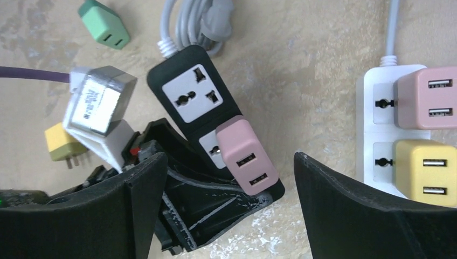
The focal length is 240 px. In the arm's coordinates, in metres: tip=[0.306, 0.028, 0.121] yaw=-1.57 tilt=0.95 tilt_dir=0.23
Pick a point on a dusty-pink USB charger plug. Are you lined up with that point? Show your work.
Dusty-pink USB charger plug: pixel (244, 156)
Going straight down, the gripper lands at: (230, 157)
Gap right in the picture: about 0.010 m
Gap up in the picture: about 0.001 m
Picture right, in the arm's axes = (cos(yaw), sin(yaw)) = (cos(-1.57), sin(-1.57)) = (0.001, -1.000)
Picture up, in the arm's axes = (-sin(yaw), cos(yaw)) = (1.000, 0.001)
Move = gap right * picture right + gap up * picture up = 0.010 * (0.001, -1.000) + 0.001 * (1.000, 0.001) = (0.001, -0.010) m
New position = tip + move = (0.306, 0.028) + (0.001, -0.010) = (0.307, 0.018) m
Length of the move = sqrt(0.001^2 + (-0.010)^2) = 0.010 m
Lined up (within 0.02 m)? 0.010 < 0.02, so yes
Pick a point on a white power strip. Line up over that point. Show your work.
White power strip: pixel (378, 133)
Going straight down, the gripper lands at: (230, 157)
Gap right in the picture: about 0.104 m
Gap up in the picture: about 0.016 m
Picture right, in the arm's axes = (cos(yaw), sin(yaw)) = (cos(-1.57), sin(-1.57)) = (0.001, -1.000)
Picture up, in the arm's axes = (-sin(yaw), cos(yaw)) = (1.000, 0.001)
Move = gap right * picture right + gap up * picture up = 0.104 * (0.001, -1.000) + 0.016 * (1.000, 0.001) = (0.016, -0.104) m
New position = tip + move = (0.306, 0.028) + (0.016, -0.104) = (0.322, -0.076) m
Length of the move = sqrt(0.016^2 + (-0.104)^2) = 0.105 m
Lined up to begin with (within 0.02 m)? 0.105 >= 0.02, so no
